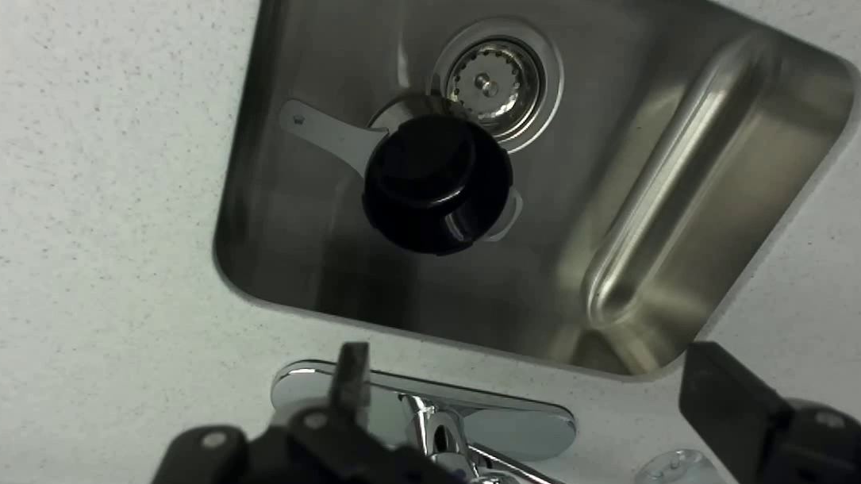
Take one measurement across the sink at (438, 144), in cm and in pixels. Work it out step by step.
Real size ~ 38.6 cm
Opposite edges: (240, 105), (792, 216)
Size in pixels = sqrt((792 - 240)**2 + (216 - 105)**2) = 563 px
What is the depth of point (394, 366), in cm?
44.2
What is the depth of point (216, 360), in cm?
41.9
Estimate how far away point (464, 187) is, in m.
0.480
